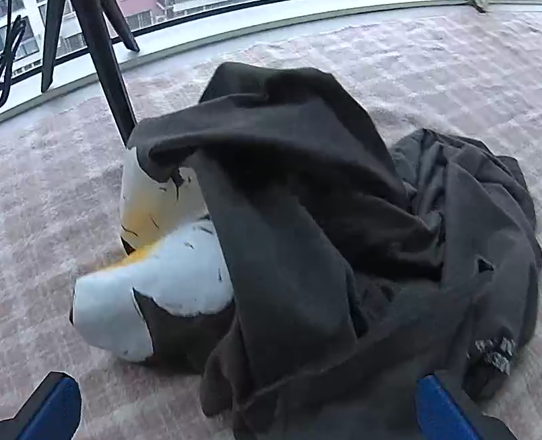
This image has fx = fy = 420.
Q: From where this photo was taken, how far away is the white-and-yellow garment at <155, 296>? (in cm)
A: 20.7
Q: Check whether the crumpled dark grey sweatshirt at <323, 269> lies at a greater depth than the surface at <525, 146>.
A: no
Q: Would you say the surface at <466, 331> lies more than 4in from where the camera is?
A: yes
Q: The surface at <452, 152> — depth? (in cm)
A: 33.1
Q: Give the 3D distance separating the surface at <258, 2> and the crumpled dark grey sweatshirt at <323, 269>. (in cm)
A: 43.4
